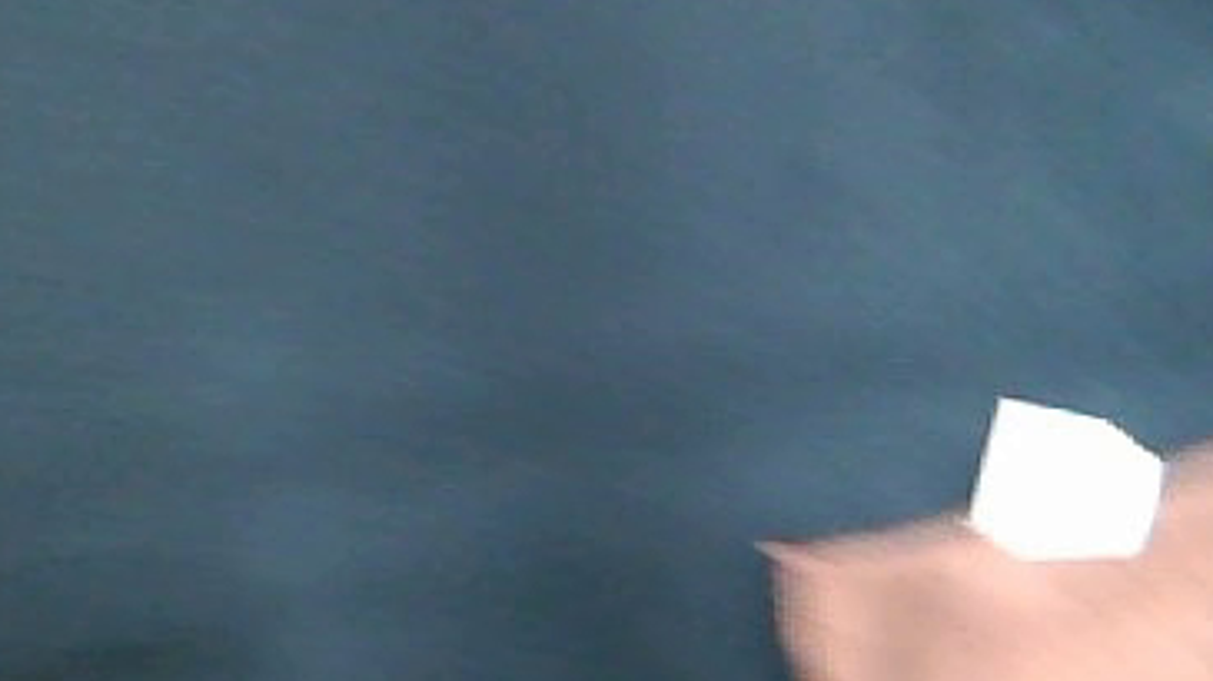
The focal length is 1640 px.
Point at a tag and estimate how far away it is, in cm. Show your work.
Position in the image: (1061, 483)
Opposite edges: (979, 470), (1158, 510)
Size in pixels = √((1158 − 979)² + (510 − 470)²) = 183 px
Actual size ≈ 4.5 cm
Depth = focal length × actual size ÷ size in pixels = 1640 × 4.5 ÷ 183 = 40.3 cm
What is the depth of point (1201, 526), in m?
0.41
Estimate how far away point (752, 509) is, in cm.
41.4
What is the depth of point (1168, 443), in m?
0.42
